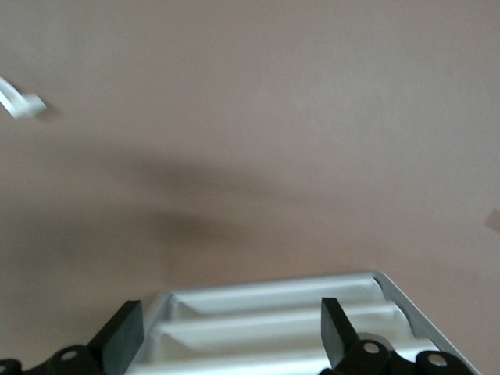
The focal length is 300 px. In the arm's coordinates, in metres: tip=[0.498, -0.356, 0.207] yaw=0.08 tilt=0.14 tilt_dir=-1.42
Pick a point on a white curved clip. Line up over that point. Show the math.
White curved clip: at (19, 105)
Where the gripper would land: (242, 203)
Offset right in the picture ≈ -0.241 m
Offset up in the picture ≈ 0.121 m
Picture right, in the arm's axes = (cos(yaw), sin(yaw)) = (cos(0.08), sin(0.08)) = (0.997, 0.080)
Picture up, in the arm's axes = (-sin(yaw), cos(yaw)) = (-0.080, 0.997)
Move = offset right × picture right + offset up × picture up = -0.241 × (0.997, 0.080) + 0.121 × (-0.080, 0.997) = (-0.250, 0.101) m
New position = tip + move = (0.498, -0.356) + (-0.250, 0.101) = (0.248, -0.255) m
Length of the move = √((-0.250)² + 0.101²) = 0.270 m
Already lined up (within 0.02 m)? 0.270 ≥ 0.02, so no
